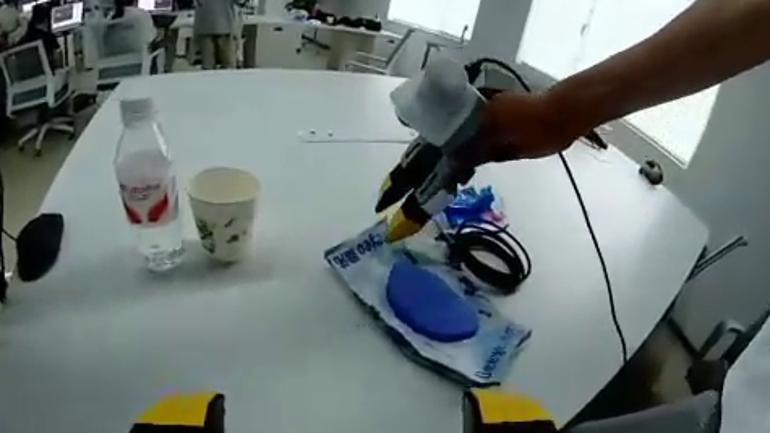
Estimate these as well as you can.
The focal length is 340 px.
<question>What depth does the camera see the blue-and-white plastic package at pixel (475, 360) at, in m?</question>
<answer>About 0.287 m.</answer>
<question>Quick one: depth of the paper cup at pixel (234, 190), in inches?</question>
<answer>About 12.7 in.</answer>
